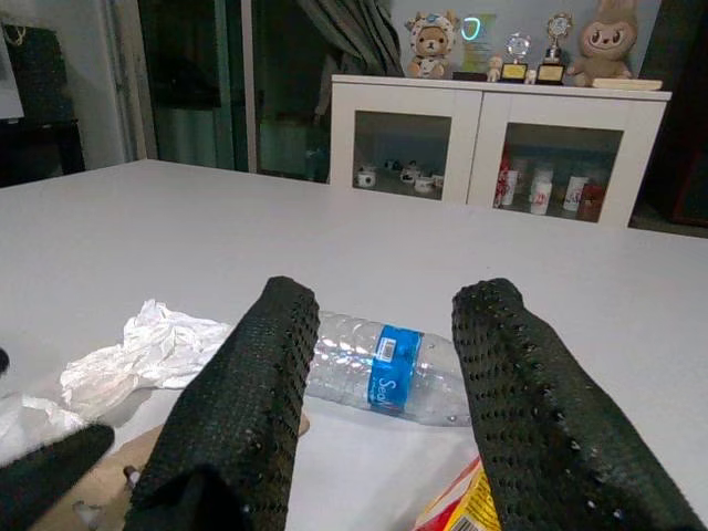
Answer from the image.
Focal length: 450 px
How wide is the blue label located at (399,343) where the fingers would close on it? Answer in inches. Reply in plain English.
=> The blue label located at (399,343) is roughly 0.9 inches across.
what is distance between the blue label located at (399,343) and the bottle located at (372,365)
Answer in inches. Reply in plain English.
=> distance from the blue label located at (399,343) to the bottle located at (372,365) is roughly 0.8 inches
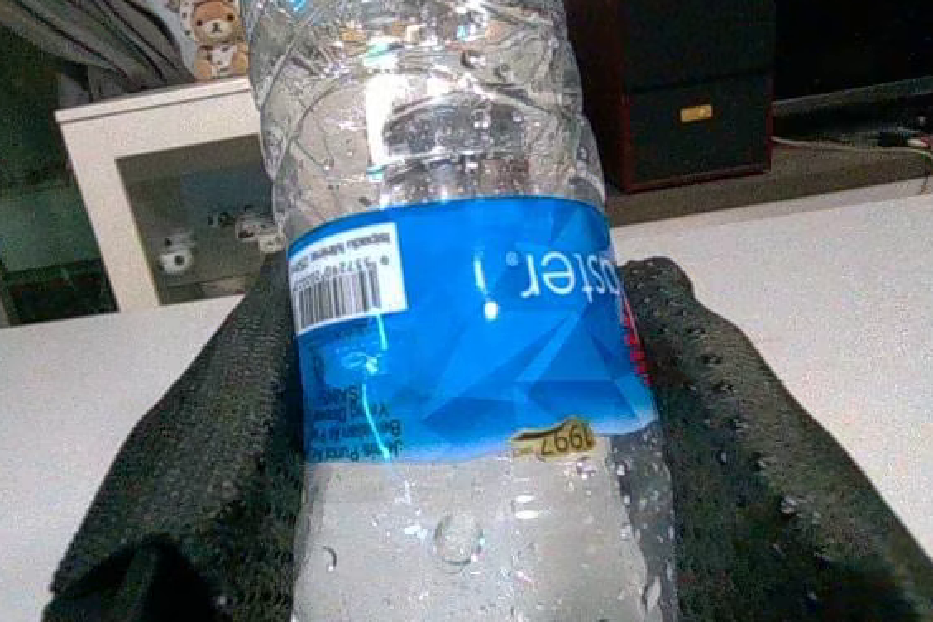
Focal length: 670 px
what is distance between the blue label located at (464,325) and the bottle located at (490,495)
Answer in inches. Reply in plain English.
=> distance from the blue label located at (464,325) to the bottle located at (490,495) is roughly 0.7 inches
